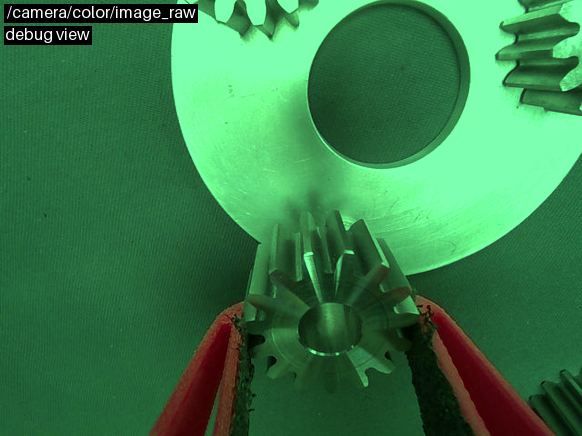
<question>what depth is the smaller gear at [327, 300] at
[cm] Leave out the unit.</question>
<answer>8.0</answer>
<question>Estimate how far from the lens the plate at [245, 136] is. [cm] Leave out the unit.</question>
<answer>11.5</answer>
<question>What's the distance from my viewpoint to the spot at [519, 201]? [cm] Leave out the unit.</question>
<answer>12.1</answer>
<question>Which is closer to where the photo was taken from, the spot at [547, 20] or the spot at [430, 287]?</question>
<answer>spot at [547, 20]</answer>
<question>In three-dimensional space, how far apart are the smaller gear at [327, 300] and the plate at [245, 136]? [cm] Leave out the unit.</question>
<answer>6.2</answer>
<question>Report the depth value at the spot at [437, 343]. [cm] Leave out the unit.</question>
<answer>7.5</answer>
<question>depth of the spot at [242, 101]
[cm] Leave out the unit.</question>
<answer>11.1</answer>
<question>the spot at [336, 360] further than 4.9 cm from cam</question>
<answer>Yes</answer>
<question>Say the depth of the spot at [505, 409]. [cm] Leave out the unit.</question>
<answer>6.1</answer>
